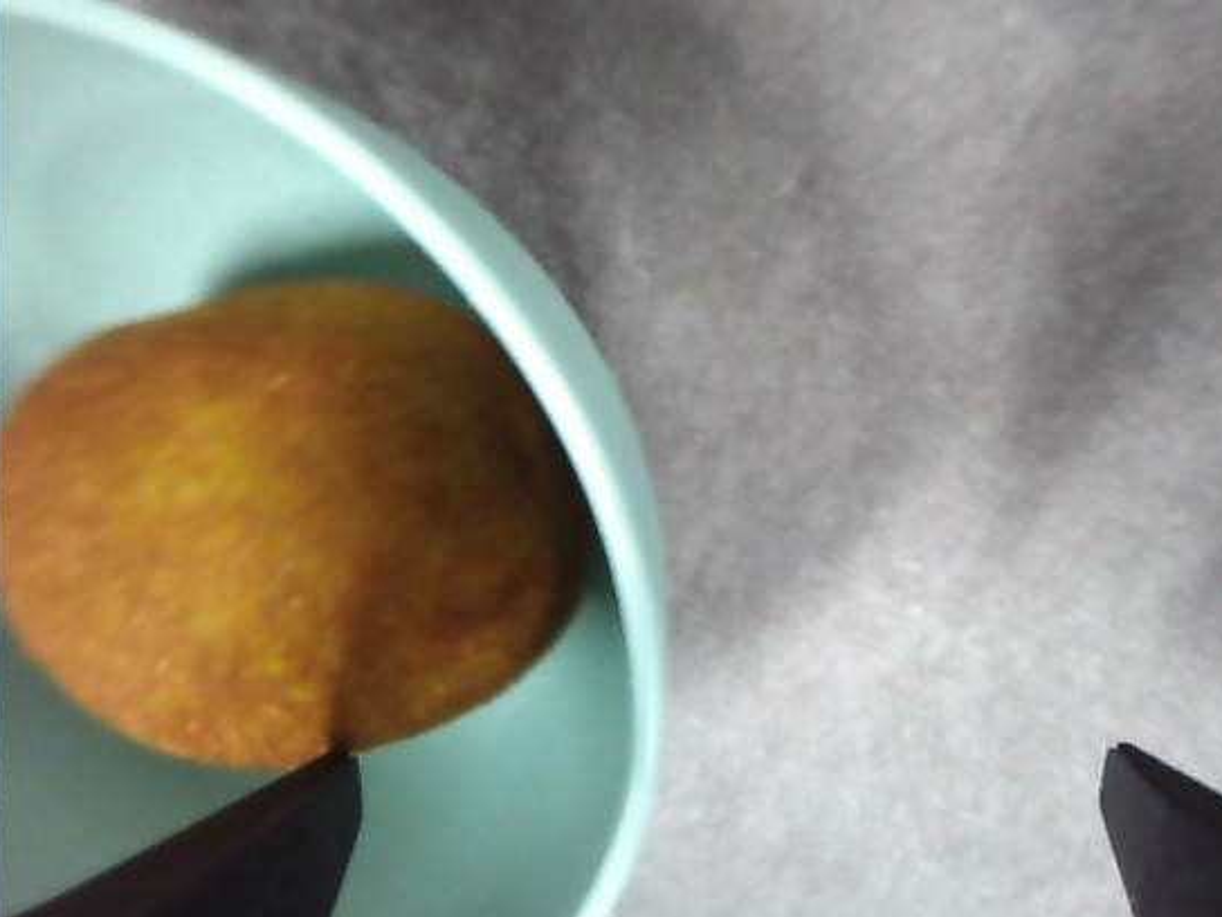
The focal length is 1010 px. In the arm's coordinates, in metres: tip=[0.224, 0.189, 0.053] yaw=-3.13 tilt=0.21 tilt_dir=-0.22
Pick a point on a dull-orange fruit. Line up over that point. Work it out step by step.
Dull-orange fruit: pixel (275, 518)
Spot straight below the gripper: (776, 671)
Offset right in the picture ≈ -0.045 m
Offset up in the picture ≈ 0.036 m
Picture right, in the arm's axes = (cos(yaw), sin(yaw)) = (cos(-3.13), sin(-3.13)) = (-1.000, -0.012)
Picture up, in the arm's axes = (-sin(yaw), cos(yaw)) = (0.012, -1.000)
Move = offset right · picture right + offset up · picture up = -0.045 · (-1.000, -0.012) + 0.036 · (0.012, -1.000) = (0.045, -0.035) m
Goal = tip + move = (0.224, 0.189) + (0.045, -0.035) = (0.269, 0.154) m
Distance to move = √(0.045² + (-0.035)²) = 0.057 m
Lined up already (within 0.02 m)? 0.057 ≥ 0.02, so no
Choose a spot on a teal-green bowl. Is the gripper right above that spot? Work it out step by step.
Teal-green bowl: pixel (627, 542)
Spot straight below the gripper: (776, 671)
Offset right in the picture ≈ -0.005 m
Offset up in the picture ≈ 0.039 m
Picture right, in the arm's axes = (cos(yaw), sin(yaw)) = (cos(-3.13), sin(-3.13)) = (-1.000, -0.012)
Picture up, in the arm's axes = (-sin(yaw), cos(yaw)) = (0.012, -1.000)
Move = offset right · picture right + offset up · picture up = -0.005 · (-1.000, -0.012) + 0.039 · (0.012, -1.000) = (0.005, -0.039) m
Goal = tip + move = (0.224, 0.189) + (0.005, -0.039) = (0.229, 0.150) m
Distance to move = √(0.005² + (-0.039)²) = 0.039 m
Lined up (within 0.02 m)? 0.039 ≥ 0.02, so no
